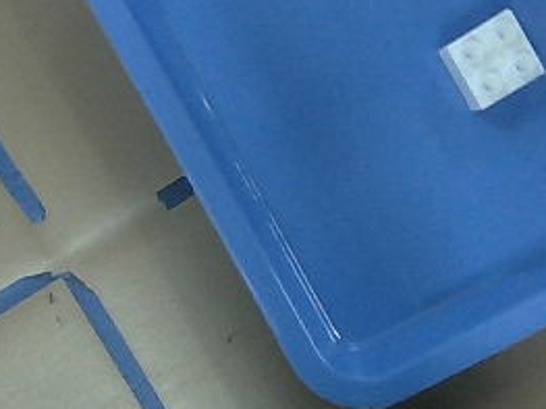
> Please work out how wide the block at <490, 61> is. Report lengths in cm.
~3.8 centimeters
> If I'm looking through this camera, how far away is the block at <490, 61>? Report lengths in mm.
~445 millimeters
